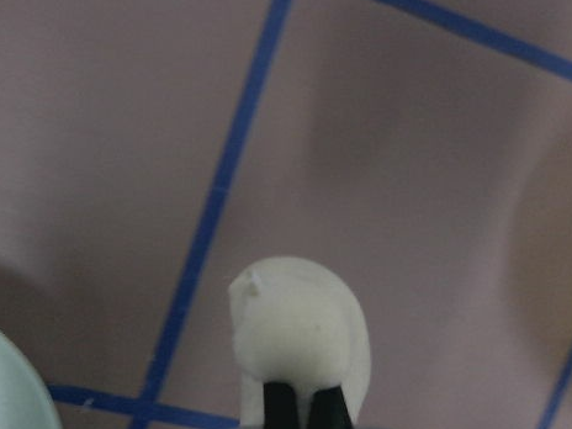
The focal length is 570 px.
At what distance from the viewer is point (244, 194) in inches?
11.96

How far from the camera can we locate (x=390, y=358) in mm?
348

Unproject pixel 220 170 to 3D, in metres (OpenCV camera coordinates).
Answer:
(-0.035, -0.023, 0.297)

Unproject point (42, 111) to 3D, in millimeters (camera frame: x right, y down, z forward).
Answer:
(-117, -49, 267)

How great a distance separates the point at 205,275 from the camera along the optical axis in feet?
1.002

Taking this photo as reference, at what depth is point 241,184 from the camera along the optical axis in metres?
0.302

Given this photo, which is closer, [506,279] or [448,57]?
[448,57]

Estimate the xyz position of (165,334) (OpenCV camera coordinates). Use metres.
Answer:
(-0.064, 0.064, 0.305)

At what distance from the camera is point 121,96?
0.276 m

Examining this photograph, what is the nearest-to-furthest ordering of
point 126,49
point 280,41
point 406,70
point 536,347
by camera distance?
point 126,49
point 280,41
point 406,70
point 536,347

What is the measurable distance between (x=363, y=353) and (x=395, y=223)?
165 mm

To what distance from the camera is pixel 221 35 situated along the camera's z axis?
0.285 m

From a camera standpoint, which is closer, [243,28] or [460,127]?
[243,28]

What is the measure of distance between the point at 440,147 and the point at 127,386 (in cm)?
21.9

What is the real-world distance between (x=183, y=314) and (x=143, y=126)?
10.2 centimetres

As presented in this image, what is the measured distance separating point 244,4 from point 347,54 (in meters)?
0.061

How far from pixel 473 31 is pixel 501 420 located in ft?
0.799

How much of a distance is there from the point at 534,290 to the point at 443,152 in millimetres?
110

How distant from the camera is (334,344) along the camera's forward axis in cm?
15.5

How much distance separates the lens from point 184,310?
0.305m

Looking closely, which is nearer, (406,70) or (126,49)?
(126,49)

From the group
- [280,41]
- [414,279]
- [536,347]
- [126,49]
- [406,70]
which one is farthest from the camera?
[536,347]

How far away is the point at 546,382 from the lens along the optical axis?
1.244 ft
